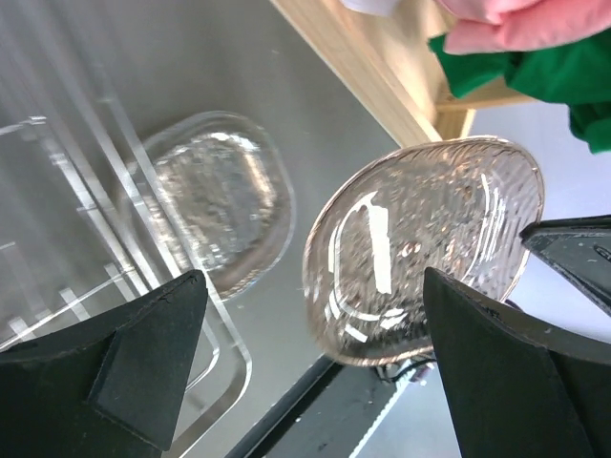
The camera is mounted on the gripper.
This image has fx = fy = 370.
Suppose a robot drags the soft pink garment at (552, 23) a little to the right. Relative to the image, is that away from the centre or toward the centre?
Away from the centre.
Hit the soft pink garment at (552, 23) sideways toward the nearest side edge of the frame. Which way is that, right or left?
Right.
